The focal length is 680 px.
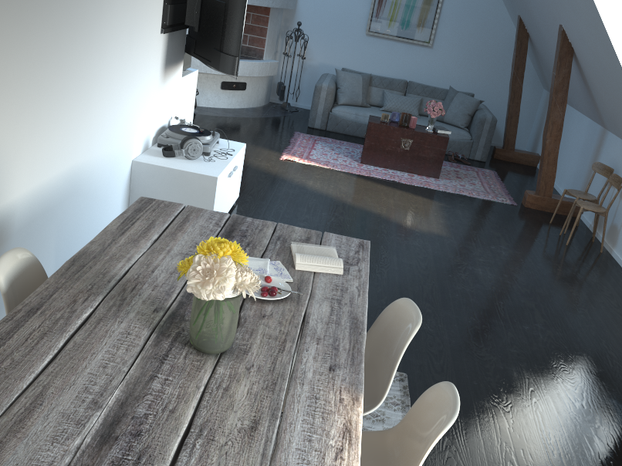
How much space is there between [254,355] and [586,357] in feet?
9.52

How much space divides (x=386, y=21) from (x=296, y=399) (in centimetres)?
868

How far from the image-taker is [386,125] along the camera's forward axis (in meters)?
7.69

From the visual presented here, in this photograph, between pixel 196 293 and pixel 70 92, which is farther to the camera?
pixel 70 92

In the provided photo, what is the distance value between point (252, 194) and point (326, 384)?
419 cm

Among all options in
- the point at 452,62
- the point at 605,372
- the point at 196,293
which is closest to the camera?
the point at 196,293

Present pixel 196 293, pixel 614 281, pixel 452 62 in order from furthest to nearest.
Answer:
pixel 452 62
pixel 614 281
pixel 196 293

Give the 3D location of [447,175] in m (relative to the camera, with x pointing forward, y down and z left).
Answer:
(8.06, -0.67, -1.60)

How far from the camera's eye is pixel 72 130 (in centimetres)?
365

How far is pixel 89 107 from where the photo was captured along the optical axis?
12.5 feet

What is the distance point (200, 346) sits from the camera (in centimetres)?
208

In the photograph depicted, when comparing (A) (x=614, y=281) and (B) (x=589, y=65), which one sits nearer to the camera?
(A) (x=614, y=281)

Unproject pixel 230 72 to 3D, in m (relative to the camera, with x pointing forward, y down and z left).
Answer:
(5.03, -1.16, 0.59)

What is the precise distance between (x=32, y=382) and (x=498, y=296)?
3.76 metres

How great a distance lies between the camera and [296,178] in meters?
6.86

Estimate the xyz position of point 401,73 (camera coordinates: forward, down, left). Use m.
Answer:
(10.08, -2.33, -1.33)

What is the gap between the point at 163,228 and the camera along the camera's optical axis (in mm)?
2989

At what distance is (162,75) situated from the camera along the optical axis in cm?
510

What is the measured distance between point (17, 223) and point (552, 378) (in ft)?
9.90

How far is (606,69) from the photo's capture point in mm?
5944

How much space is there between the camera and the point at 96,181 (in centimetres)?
414

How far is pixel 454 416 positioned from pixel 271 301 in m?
0.82
